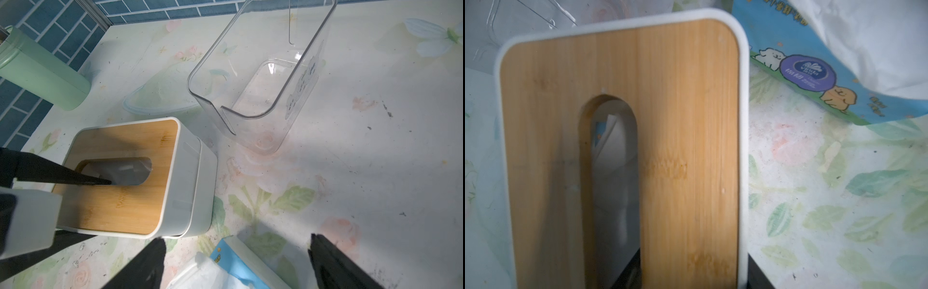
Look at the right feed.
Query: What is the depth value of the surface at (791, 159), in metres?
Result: 0.159
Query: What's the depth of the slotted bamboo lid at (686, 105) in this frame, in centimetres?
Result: 6.3
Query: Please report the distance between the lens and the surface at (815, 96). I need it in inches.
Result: 5.6
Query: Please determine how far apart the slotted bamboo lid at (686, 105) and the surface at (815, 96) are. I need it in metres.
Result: 0.139
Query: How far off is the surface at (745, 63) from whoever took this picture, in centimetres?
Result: 6.1
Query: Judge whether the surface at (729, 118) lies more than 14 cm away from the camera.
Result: nope
